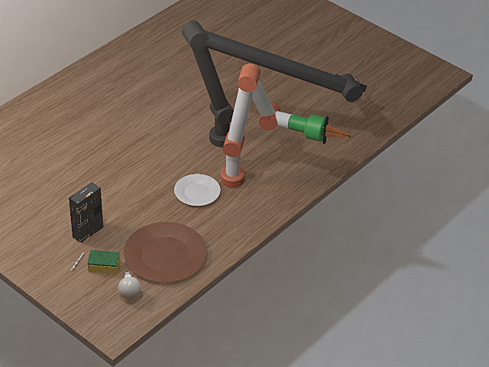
[request] What's the camera depth reading for the ball at <129, 287>? Measure in m. Round it.
[reply] 3.5
[request] Judging from the image, how far is the ball at <129, 287> from the plate at <197, 189>? Measure in m. Round it.
[reply] 0.5
[request] Under 9.5 meters from the camera, the plate at <197, 189>? Write 1 for yes and 0 for no.
[reply] 1
